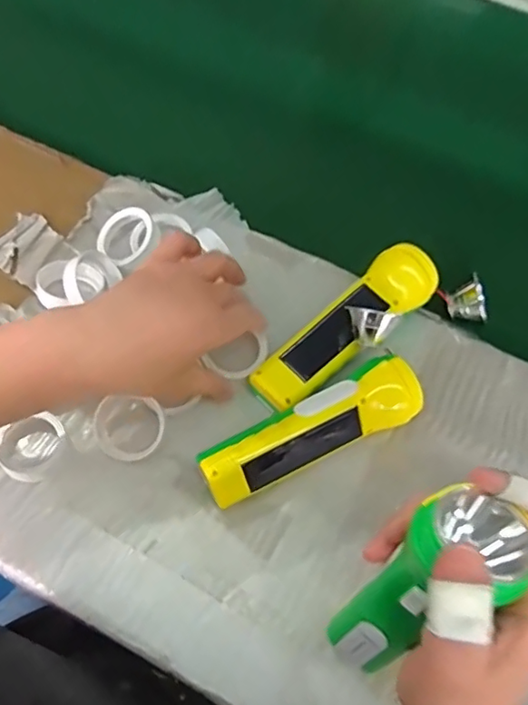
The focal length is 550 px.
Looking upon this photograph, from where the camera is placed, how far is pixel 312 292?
0.495 m

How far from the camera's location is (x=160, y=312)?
337 millimetres

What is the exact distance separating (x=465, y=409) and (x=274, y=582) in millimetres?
200

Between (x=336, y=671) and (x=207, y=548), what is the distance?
0.118 metres

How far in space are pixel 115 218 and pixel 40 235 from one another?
7.1cm

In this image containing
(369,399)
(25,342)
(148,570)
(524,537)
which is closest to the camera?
(524,537)

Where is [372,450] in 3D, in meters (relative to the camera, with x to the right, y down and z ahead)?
(0.080, 0.076, 0.425)

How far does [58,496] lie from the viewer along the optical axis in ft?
1.245

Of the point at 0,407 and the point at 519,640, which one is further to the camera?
the point at 0,407

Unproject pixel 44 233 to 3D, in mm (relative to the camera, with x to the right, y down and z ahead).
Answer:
(-194, -101, 490)

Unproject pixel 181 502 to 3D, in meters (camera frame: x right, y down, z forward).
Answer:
(-0.060, 0.111, 0.390)

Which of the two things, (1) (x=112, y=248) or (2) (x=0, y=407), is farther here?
(1) (x=112, y=248)

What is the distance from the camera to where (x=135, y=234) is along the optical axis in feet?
1.592

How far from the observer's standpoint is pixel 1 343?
1.006ft

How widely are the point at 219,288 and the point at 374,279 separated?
12.8cm

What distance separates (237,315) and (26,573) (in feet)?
0.773

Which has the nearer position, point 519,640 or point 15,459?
point 519,640

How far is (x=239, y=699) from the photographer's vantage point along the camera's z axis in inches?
13.18

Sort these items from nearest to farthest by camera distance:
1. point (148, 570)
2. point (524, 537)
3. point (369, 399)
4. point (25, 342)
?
point (524, 537) → point (25, 342) → point (148, 570) → point (369, 399)

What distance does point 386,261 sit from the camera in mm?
464

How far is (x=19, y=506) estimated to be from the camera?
373 mm

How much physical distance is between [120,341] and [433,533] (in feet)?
0.658

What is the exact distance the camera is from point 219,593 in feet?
1.189
